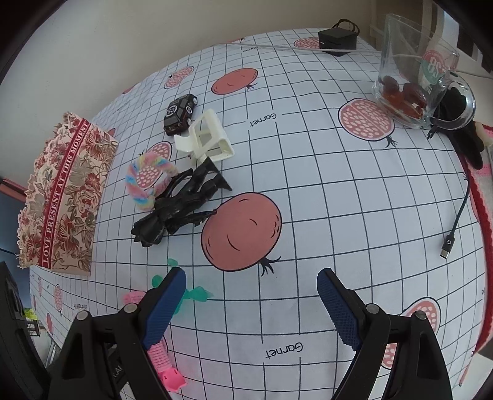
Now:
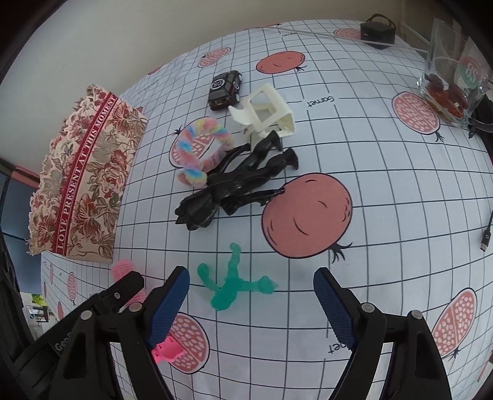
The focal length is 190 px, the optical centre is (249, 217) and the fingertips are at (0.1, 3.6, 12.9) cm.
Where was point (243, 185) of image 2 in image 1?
[182, 208]
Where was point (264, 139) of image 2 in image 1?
[201, 165]
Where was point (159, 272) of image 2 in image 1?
[126, 283]
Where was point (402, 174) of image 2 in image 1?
[340, 186]
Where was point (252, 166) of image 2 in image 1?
[191, 190]
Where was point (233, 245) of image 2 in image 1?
[170, 261]
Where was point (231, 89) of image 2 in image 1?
[183, 115]
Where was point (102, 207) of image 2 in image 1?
[80, 226]
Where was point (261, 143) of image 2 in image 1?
[198, 169]
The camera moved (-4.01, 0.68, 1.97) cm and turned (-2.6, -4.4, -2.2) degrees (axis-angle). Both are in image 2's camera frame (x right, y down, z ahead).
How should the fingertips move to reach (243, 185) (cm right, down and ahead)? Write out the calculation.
Same point in image 1: (182, 208)
Lens distortion: small
Corrected for the turn = (182, 208) rotated by (2.6, 4.4, 2.2) degrees = (198, 197)
Parallax in x = 198 - 243 = -45 px
Pixels from centre = 198 - 249 = -51 px
Depth = (focal length * move right - pixels from centre * move ahead) / parallax = (190 * (-4.01) - (-51) * 1.97) / (-45) = (-761.9 - (-100.47)) / (-45) = -661.43 / (-45) = 14.7 cm
Right of the camera = (x - centre x) * depth / focal length = (243 - 249) * 14.7 / 190 = -0.5 cm
Down from the camera = (y - centre y) * depth / focal length = (185 - 217) * 14.7 / 190 = -2.5 cm
Offset = (right, down, depth) - fingertips = (-0.5, -2.5, 14.7) - (0.1, 3.6, 12.9) = (-0.6, -6.1, 1.8) cm
Is that point where the fingertips would close? no
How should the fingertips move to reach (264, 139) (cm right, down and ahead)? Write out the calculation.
Same point in image 1: (201, 165)
Lens distortion: too large to triangulate
Estimated depth: about 13.9 cm
Right of the camera: about 1.2 cm
Down from the camera: about -6.0 cm
Offset = (right, down, depth) - fingertips = (1.2, -6.0, 13.9) - (0.1, 3.6, 12.9) = (1.1, -9.6, 1.0) cm
Is that point where the fingertips would close? no
